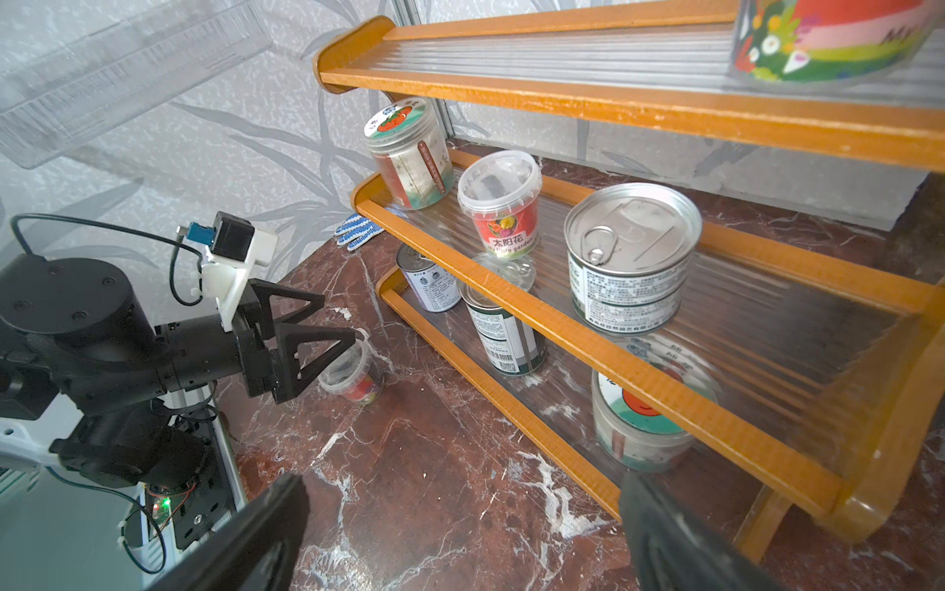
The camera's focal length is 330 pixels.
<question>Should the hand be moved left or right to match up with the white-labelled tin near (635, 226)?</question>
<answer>right</answer>
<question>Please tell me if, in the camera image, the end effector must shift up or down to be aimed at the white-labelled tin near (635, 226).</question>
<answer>up</answer>
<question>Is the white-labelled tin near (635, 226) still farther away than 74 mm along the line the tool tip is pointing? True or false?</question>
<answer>true</answer>
